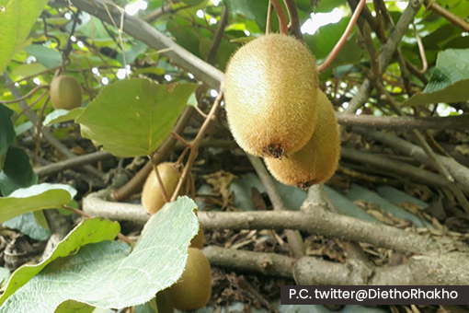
estimated depth of the green leaf at (133, 115): 40 centimeters
the kiwifruit at (271, 96) z-depth: 33 centimeters
the thin twig at (197, 144) distance from viewpoint: 45 centimeters
